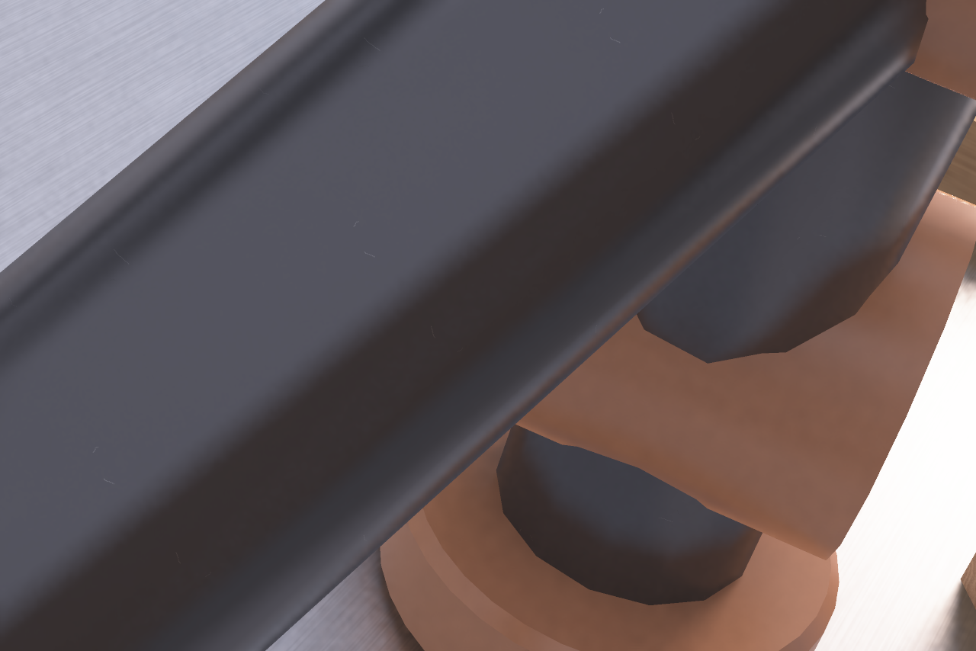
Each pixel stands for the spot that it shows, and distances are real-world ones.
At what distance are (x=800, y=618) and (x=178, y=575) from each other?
294 mm

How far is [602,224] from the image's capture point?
1.056ft

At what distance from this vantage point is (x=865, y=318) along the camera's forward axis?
0.477 meters

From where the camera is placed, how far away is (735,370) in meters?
0.482

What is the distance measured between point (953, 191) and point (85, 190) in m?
0.372

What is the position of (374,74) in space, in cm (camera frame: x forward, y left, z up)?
(31.8, 1.8, 4.1)

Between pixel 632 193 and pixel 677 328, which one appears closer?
pixel 632 193

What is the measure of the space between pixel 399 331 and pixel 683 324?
17.5cm

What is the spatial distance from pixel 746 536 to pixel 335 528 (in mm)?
249

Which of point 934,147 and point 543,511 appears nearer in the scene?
point 934,147

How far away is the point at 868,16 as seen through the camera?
0.336m

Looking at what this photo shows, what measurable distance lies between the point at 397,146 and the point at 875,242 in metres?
0.170

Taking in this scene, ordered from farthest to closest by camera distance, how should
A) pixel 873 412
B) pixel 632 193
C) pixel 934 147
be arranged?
pixel 873 412 → pixel 934 147 → pixel 632 193

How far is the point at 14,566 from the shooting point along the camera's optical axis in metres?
0.297

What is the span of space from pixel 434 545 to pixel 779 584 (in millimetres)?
104

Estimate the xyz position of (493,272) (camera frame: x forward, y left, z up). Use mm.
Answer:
(316, -1, 9)

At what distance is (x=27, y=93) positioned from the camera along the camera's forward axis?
72.8 centimetres

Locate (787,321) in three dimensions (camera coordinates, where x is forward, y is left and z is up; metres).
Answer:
(0.466, -0.072, 0.001)

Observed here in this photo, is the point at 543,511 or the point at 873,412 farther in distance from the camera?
the point at 543,511

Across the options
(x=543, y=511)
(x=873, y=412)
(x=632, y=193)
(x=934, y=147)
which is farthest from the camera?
(x=543, y=511)

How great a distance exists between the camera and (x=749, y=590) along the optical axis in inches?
22.21

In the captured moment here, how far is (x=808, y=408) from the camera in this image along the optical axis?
0.481 m

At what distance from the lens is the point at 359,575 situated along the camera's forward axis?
1.898ft
